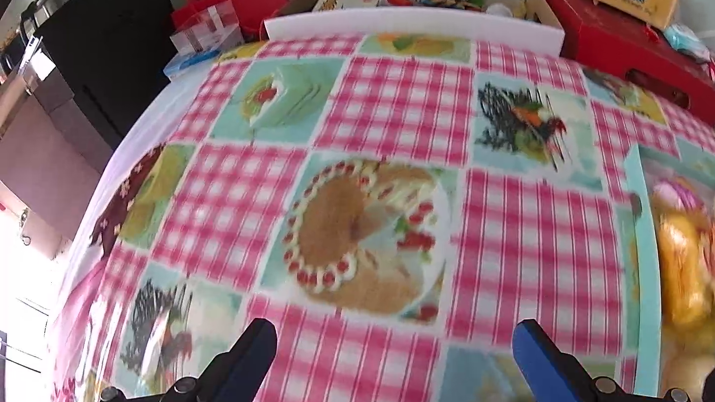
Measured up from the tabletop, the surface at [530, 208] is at 0 inches.
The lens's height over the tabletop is 7 inches.
